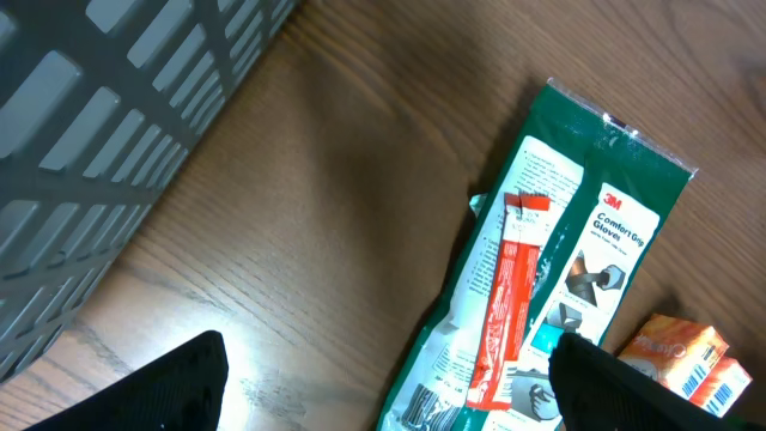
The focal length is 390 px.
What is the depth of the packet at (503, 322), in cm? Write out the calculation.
Physical size ≈ 15.3 cm
Edges: (488, 408), (528, 195)
Size in pixels = √((528 − 488)² + (408 − 195)²) = 217 px
Distance = focal length × physical size / size in pixels = 390 × 15.3 / 217 = 27.5 cm
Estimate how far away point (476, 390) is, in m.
0.273
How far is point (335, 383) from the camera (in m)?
0.276
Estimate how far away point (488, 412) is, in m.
0.277
